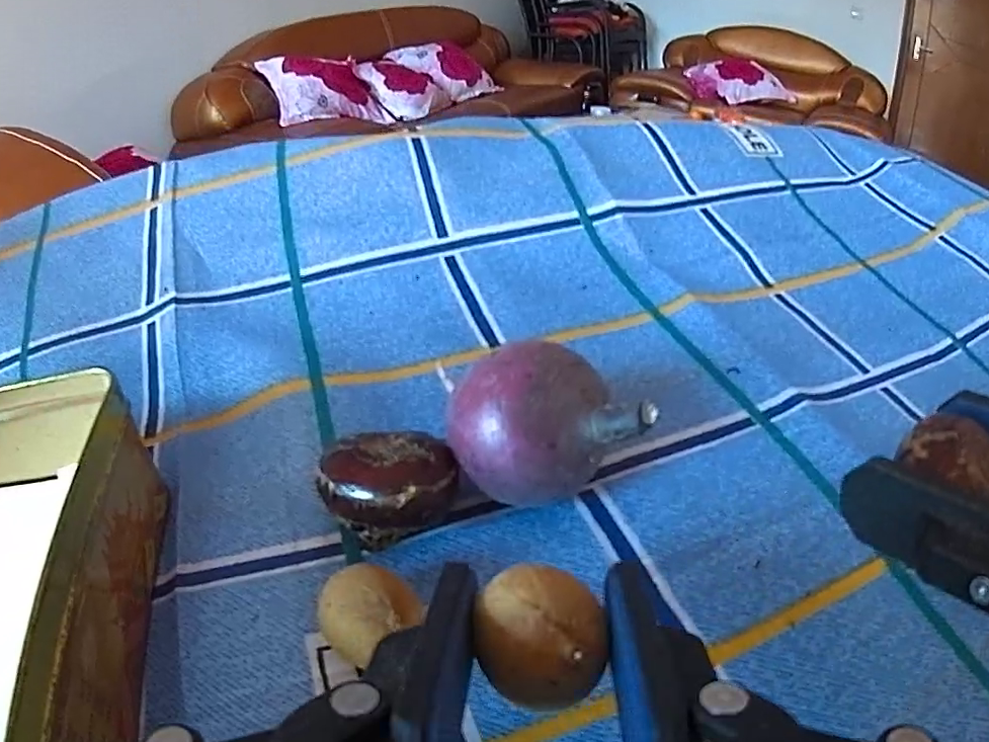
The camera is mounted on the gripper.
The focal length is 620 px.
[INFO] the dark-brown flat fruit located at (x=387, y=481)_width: 4.1 cm
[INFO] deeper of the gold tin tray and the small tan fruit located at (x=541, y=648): the gold tin tray
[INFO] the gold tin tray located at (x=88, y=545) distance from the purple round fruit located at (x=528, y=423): 12.5 cm
